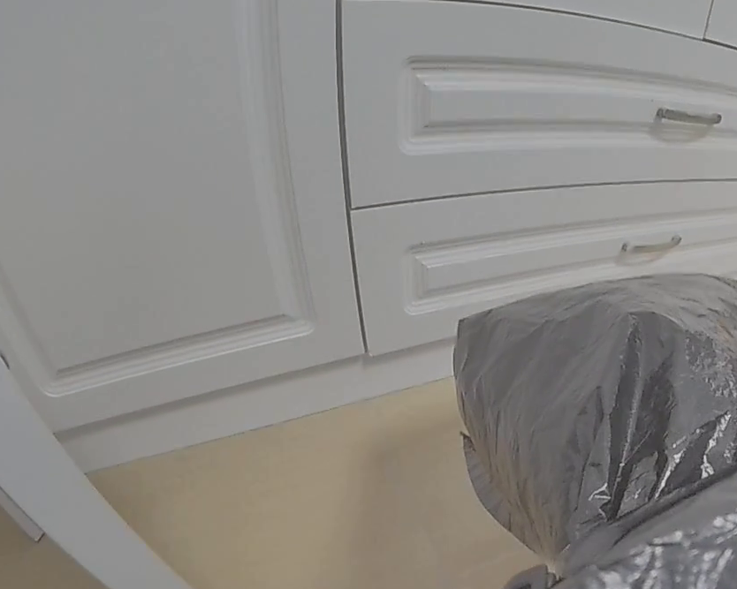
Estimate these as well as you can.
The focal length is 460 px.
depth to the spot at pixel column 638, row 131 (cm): 44.8
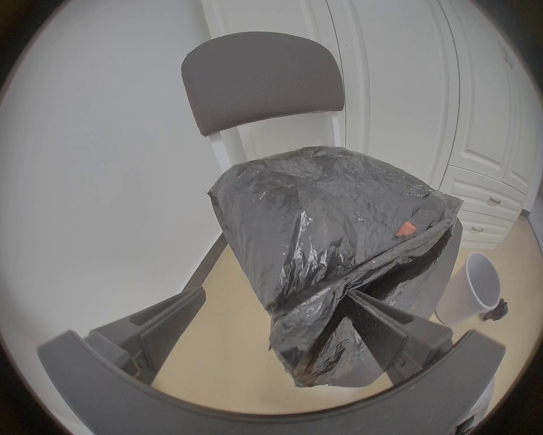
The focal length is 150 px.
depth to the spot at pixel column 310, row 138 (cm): 45.2
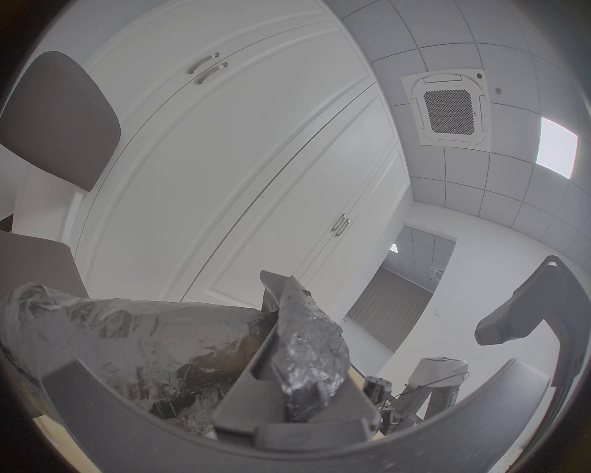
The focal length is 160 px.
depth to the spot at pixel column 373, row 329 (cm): 511.3
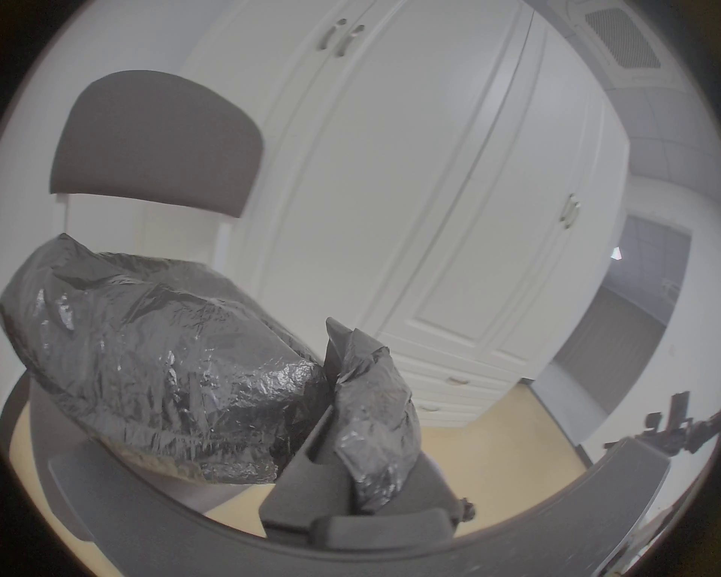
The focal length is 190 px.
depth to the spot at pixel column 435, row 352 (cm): 57.4
